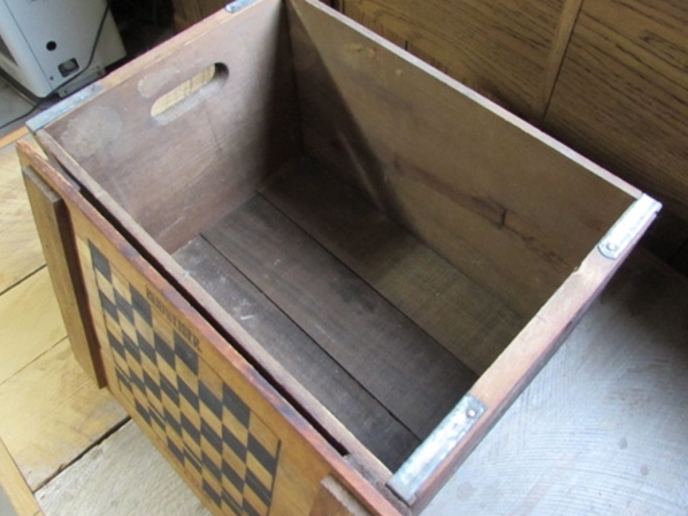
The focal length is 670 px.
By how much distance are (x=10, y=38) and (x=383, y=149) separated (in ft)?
2.48

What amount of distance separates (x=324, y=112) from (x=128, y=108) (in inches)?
10.4

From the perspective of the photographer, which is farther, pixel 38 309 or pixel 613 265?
pixel 38 309

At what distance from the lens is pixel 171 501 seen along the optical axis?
31.9 inches

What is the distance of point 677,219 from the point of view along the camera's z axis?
0.77 m

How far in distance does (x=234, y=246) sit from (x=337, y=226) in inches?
5.6

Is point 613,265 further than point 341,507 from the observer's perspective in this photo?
Yes

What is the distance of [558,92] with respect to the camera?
0.72m

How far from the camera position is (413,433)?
74 centimetres

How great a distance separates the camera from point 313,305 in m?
0.84

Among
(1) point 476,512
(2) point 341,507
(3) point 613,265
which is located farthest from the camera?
(1) point 476,512

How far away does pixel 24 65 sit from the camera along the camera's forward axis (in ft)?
4.04

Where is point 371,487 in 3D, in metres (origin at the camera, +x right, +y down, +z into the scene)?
(0.02, 0.15, 0.45)

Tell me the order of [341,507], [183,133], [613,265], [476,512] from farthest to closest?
[183,133] → [476,512] → [613,265] → [341,507]

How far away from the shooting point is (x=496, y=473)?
2.28 feet

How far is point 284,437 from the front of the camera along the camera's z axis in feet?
1.63

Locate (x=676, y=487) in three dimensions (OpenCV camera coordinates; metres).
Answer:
(0.34, 0.23, 0.69)

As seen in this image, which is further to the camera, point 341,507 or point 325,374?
point 325,374

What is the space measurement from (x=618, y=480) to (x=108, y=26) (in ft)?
3.84

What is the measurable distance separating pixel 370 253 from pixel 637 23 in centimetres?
42

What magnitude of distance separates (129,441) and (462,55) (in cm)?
63

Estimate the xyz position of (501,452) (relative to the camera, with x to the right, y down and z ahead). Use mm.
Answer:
(165, 203, 709)

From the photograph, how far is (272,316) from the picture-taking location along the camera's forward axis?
834 millimetres
